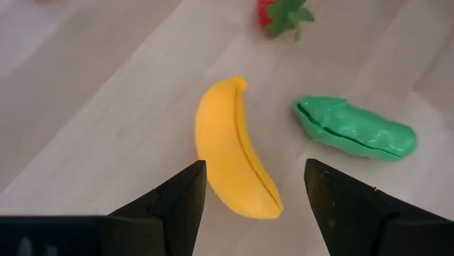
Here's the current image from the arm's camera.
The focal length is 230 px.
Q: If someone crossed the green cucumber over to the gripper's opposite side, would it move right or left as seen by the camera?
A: Left
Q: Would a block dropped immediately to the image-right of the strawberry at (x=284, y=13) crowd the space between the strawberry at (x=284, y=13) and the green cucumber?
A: Yes
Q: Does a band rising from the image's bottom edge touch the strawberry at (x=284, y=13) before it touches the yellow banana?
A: No
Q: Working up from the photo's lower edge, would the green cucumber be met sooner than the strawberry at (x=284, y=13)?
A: Yes
